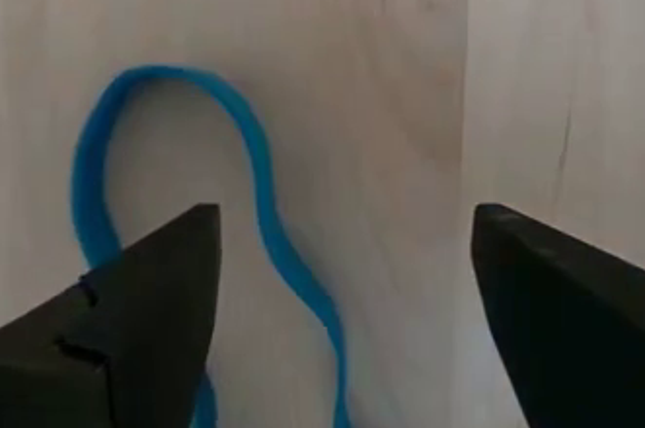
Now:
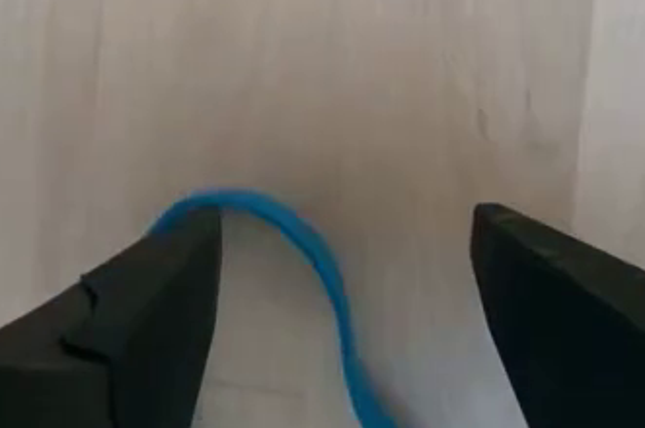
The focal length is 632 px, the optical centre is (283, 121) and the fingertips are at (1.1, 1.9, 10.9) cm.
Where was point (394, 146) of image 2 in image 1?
[306, 17]
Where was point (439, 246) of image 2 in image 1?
[352, 111]
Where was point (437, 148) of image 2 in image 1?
[343, 17]
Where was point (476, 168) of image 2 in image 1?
[379, 30]
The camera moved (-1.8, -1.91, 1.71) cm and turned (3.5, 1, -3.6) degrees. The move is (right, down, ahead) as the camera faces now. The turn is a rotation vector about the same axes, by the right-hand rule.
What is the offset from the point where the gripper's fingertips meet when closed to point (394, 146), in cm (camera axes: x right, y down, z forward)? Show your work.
Same point in image 1: (306, 17)
Lens distortion: small
Corrected for the turn = (306, 17) rotated by (-3.5, -1, 3.6) degrees = (300, 58)
Parallax in x = 300 − 394 = -94 px
Pixels from centre = 300 − 283 = 17 px
Depth = (focal length × move right − pixels from centre × move ahead) / parallax = (632 × (-1.8) − 17 × 1.71) / (-94) = (-1137.6 − 29.07) / (-94) = -1166.67 / (-94) = 12.4 cm
Right of the camera = (x − centre x) × depth / focal length = (394 − 283) × 12.4 / 632 = 2.2 cm
Down from the camera = (y − centre y) × depth / focal length = (146 − 121) × 12.4 / 632 = 0.5 cm
Offset = (right, down, depth) − fingertips = (2.2, 0.5, 12.4) − (1.1, 1.9, 10.9) = (1.1, -1.4, 1.5) cm
Between the fingers? no
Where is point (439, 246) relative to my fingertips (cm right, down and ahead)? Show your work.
Same point in image 1: (352, 111)
Lens distortion: small
Corrected for the turn = (352, 111) rotated by (-3.5, -1, 3.6) degrees = (340, 154)
Parallax in x = 340 − 439 = -99 px
Pixels from centre = 340 − 283 = 57 px
Depth = (focal length × move right − pixels from centre × move ahead) / parallax = (632 × (-1.8) − 57 × 1.71) / (-99) = (-1137.6 − 97.47) / (-99) = -1235.07 / (-99) = 12.5 cm
Right of the camera = (x − centre x) × depth / focal length = (439 − 283) × 12.5 / 632 = 3.1 cm
Down from the camera = (y − centre y) × depth / focal length = (246 − 121) × 12.5 / 632 = 2.5 cm
Offset = (right, down, depth) − fingertips = (3.1, 2.5, 12.5) − (1.1, 1.9, 10.9) = (2.0, 0.6, 1.6) cm
Between the fingers? maybe
